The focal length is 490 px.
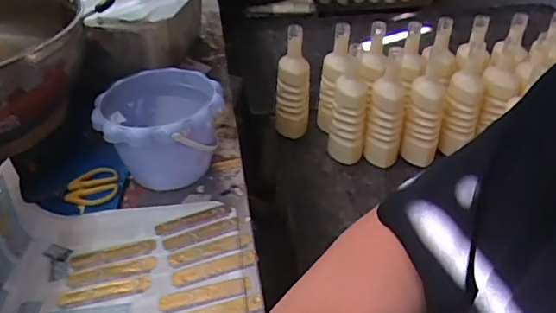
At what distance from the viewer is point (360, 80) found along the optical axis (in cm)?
105.0

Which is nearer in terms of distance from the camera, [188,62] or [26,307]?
[26,307]

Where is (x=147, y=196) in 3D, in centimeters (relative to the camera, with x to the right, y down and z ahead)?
(-16.7, 5.1, 62.3)

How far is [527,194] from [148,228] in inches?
16.81

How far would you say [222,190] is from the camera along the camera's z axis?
63.3 cm

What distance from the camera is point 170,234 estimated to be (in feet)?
1.87

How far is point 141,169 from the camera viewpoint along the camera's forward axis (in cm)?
60.2

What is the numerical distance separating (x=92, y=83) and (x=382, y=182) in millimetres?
617

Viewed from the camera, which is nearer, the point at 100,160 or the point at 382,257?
the point at 382,257

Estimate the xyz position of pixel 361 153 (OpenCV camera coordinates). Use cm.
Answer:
(18.6, -0.7, 109.0)

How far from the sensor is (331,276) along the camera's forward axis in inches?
13.10

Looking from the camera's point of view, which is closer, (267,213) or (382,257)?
(382,257)

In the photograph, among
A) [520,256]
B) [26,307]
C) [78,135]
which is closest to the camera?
[520,256]

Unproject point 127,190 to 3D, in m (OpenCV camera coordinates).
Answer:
(-0.196, 0.044, 0.637)

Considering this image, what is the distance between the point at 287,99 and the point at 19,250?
0.72 metres

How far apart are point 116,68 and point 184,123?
0.31 metres

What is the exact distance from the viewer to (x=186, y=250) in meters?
0.55

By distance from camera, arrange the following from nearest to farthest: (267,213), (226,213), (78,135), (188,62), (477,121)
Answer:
1. (226,213)
2. (78,135)
3. (188,62)
4. (477,121)
5. (267,213)

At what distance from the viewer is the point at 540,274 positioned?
0.849 ft

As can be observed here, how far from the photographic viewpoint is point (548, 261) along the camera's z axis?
0.839ft

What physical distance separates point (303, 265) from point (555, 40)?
0.76m

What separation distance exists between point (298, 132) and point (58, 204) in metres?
0.69

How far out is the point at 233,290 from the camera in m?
0.51
